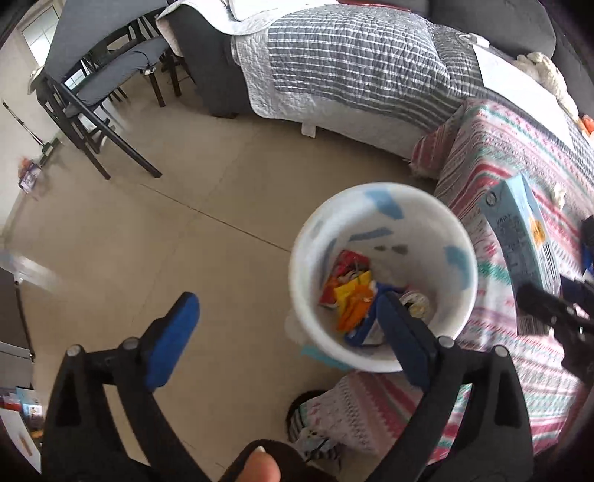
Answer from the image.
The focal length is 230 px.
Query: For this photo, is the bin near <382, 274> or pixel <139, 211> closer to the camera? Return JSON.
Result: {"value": "bin near <382, 274>"}
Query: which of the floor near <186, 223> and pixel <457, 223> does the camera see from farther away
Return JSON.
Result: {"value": "floor near <186, 223>"}
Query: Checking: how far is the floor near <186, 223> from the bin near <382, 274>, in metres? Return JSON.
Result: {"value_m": 0.537}
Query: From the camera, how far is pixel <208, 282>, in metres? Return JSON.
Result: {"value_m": 0.531}
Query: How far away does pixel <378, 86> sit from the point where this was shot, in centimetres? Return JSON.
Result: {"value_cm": 39.2}
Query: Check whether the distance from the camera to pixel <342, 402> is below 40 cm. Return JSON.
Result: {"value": true}
